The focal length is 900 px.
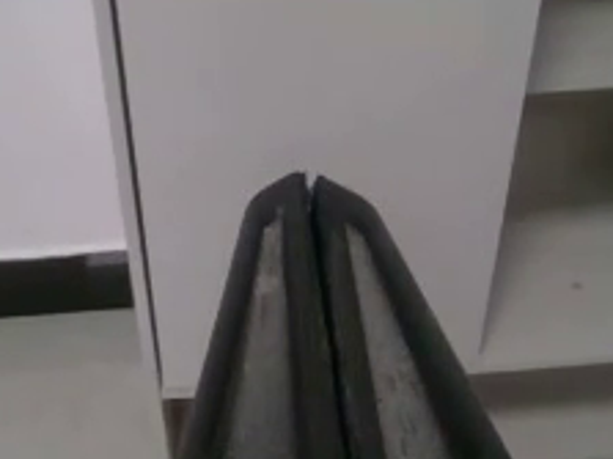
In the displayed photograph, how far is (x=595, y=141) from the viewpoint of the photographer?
776 mm

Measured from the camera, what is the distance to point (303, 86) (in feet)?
1.506

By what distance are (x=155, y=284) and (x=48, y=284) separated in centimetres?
28.2

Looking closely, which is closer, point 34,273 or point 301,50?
point 301,50

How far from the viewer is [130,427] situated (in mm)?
693

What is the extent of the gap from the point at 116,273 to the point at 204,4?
0.391 metres

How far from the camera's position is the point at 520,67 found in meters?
0.477

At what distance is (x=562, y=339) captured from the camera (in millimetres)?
631

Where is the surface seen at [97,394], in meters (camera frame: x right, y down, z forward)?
(-0.172, 0.134, 0.714)

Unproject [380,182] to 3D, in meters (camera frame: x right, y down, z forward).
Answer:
(0.039, -0.026, 0.504)

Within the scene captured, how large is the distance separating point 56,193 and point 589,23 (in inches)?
16.59

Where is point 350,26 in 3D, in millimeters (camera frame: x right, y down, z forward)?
(20, -100, 445)

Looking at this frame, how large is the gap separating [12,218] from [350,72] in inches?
15.22

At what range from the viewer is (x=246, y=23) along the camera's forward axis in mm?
434

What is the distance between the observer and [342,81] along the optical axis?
18.21 inches

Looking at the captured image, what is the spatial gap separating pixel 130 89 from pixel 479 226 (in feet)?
0.724

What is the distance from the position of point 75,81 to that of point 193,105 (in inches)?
10.09

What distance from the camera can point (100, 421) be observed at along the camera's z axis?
69.5 centimetres

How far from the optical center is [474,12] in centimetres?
45.4
